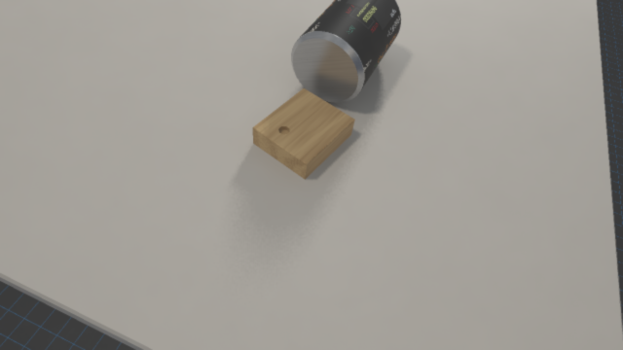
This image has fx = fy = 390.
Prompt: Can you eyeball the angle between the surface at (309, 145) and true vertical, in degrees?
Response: 90°

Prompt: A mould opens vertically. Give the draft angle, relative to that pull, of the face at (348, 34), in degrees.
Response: 72°

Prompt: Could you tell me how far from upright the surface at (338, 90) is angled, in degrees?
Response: 0°

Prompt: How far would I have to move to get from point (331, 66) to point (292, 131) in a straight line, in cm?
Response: 7 centimeters

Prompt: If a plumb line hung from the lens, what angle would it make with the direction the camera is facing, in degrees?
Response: 37°

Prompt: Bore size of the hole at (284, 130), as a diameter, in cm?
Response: 1 centimeter

